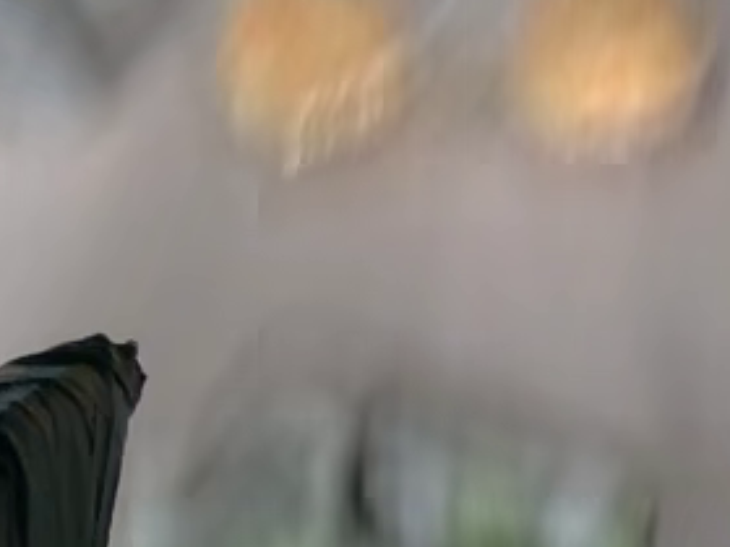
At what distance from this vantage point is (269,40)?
34.6cm

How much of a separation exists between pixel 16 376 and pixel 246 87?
0.275m

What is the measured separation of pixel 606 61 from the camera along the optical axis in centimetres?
31.9

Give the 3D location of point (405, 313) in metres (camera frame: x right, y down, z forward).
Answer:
(0.012, 0.012, 0.316)

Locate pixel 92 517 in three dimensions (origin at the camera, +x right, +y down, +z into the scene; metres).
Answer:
(-0.024, 0.022, 0.091)

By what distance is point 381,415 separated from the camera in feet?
0.958

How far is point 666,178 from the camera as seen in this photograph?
328 millimetres

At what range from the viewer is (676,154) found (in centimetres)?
33.2

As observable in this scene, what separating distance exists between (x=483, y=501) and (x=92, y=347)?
0.436 ft

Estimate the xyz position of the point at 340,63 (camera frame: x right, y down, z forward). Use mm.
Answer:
(-8, -70, 343)

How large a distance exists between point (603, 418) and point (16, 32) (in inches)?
9.10

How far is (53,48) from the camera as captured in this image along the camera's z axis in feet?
1.192

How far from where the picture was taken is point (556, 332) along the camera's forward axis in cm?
30.1

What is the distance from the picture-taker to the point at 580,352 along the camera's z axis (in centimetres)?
29.4

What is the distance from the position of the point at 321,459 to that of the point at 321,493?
1.2cm

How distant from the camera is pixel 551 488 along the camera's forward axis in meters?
0.214
